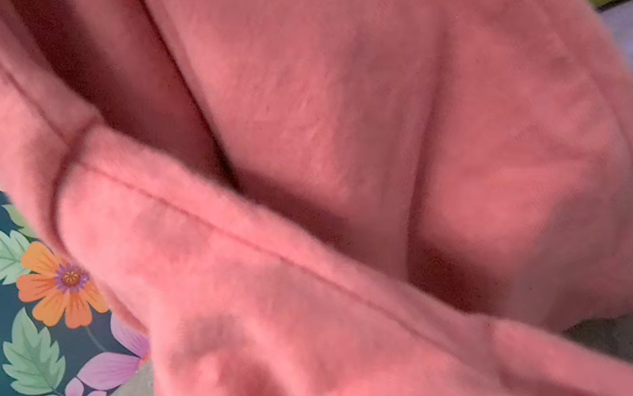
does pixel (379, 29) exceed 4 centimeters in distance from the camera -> yes
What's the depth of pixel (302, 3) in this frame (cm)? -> 9.1
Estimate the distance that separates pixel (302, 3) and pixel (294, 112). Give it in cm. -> 1.8
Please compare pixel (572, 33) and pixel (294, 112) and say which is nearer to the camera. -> pixel (294, 112)
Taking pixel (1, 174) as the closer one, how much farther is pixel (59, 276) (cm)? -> 32.3
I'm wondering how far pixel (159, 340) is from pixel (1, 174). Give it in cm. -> 3.5
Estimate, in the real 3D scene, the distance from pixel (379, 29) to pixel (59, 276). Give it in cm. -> 39.3
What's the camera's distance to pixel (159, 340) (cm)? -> 7.2
